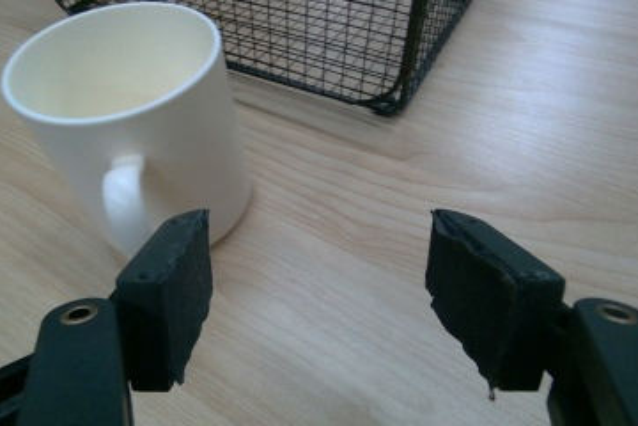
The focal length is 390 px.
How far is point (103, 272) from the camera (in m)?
0.192
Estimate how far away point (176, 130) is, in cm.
13.5
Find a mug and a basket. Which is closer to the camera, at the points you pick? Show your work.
Mug: at (126, 121), depth ≈ 12.4 cm
Basket: at (330, 45), depth ≈ 30.0 cm
Comparison: 12.4 < 30.0
Answer: mug
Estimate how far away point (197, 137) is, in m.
0.144
